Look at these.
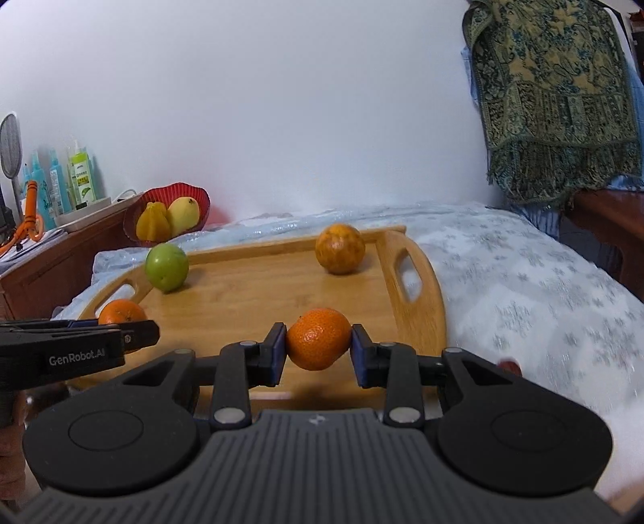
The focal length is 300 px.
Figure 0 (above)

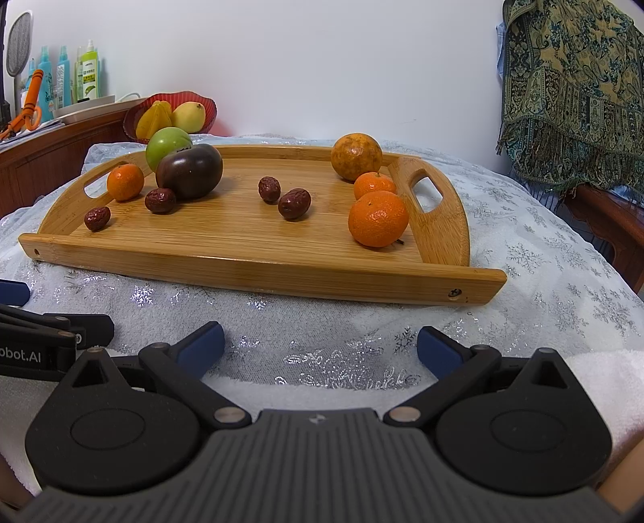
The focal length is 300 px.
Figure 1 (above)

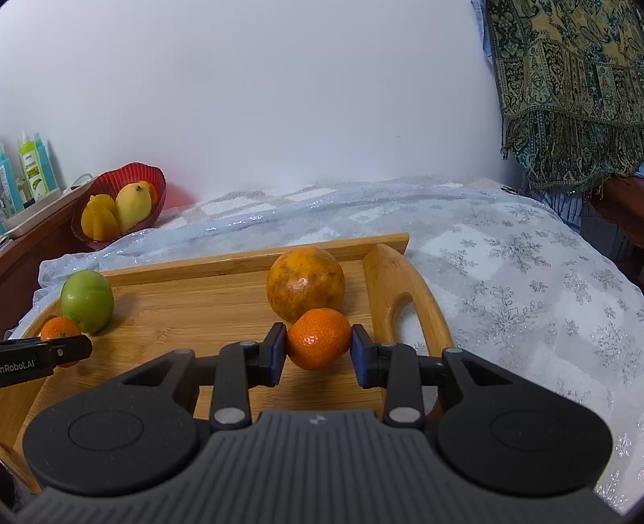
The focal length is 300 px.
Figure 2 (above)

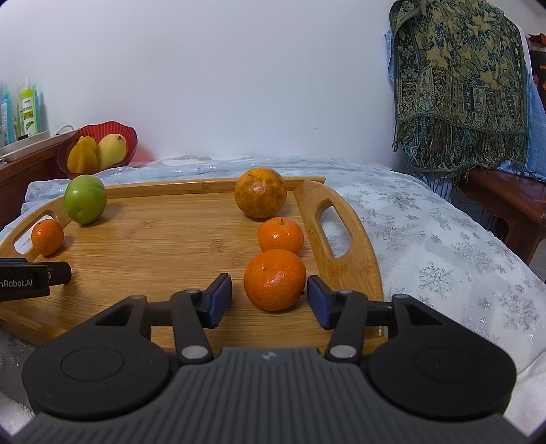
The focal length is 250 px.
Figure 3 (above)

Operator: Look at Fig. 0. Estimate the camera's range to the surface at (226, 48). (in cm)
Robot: 60.4 cm or so.
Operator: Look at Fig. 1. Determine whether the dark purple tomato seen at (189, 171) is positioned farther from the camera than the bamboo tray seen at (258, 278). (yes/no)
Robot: Yes.
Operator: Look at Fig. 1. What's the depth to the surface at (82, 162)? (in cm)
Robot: The surface at (82, 162) sits about 44.4 cm away.
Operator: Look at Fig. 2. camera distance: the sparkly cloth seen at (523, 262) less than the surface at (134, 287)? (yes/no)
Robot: Yes.
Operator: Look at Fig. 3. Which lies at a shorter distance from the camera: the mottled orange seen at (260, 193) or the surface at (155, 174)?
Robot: It's the mottled orange seen at (260, 193).
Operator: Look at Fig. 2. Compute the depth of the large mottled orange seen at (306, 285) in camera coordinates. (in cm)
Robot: I'd say 18.1 cm.
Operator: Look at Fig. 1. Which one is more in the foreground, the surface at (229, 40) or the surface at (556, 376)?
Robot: the surface at (556, 376)
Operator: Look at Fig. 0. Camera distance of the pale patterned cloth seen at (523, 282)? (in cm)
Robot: 26.5 cm or so.
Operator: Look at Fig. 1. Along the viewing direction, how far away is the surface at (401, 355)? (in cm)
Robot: Somewhere near 14.3 cm.
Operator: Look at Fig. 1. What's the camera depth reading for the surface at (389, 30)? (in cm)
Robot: It's 54.5 cm away.
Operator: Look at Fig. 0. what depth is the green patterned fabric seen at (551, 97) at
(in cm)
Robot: 47.8 cm.
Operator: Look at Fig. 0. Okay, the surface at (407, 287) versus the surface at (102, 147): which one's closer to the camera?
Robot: The surface at (407, 287) is closest.
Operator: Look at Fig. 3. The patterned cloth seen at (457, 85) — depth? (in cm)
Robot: The depth is 48.6 cm.
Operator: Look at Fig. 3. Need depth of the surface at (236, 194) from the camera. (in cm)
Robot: I'd say 25.4 cm.
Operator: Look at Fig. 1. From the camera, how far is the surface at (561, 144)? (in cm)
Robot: About 49.8 cm from the camera.
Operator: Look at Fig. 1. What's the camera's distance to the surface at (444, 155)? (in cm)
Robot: Somewhere near 55.8 cm.
